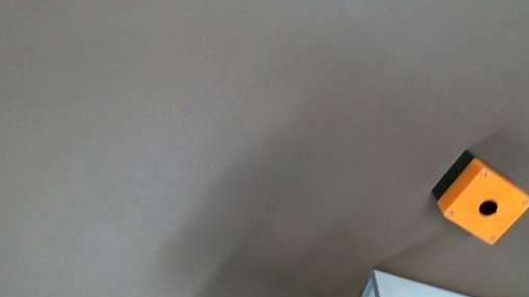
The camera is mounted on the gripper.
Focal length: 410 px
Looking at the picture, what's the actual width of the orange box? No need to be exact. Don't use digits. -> Ten centimetres
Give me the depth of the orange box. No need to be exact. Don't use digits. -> Forty-six centimetres
